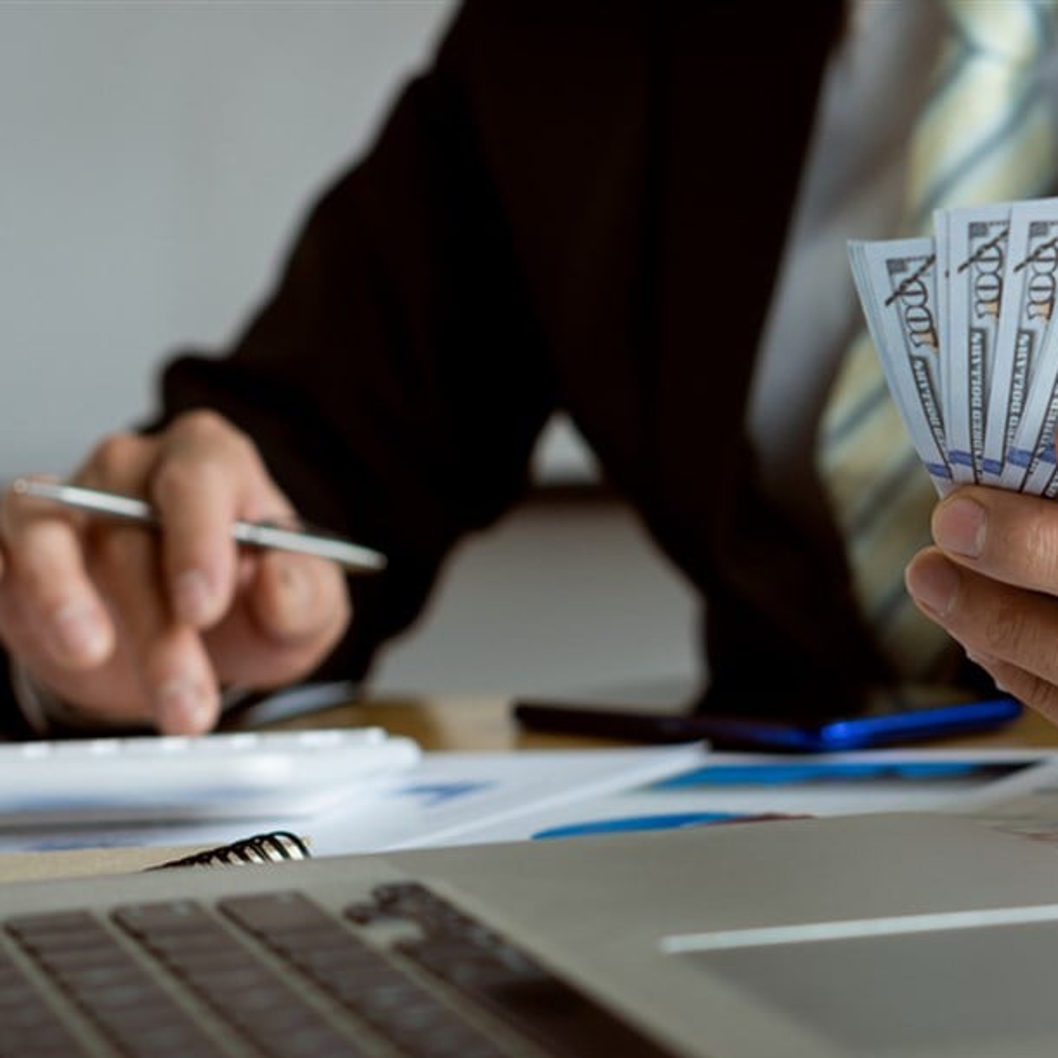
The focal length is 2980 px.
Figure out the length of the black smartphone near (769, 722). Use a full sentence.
The object referred to as the black smartphone near (769, 722) is roughly 14.9 centimetres long.
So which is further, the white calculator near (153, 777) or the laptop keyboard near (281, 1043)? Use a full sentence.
Looking at the white calculator near (153, 777) and the laptop keyboard near (281, 1043), the one further back is the white calculator.
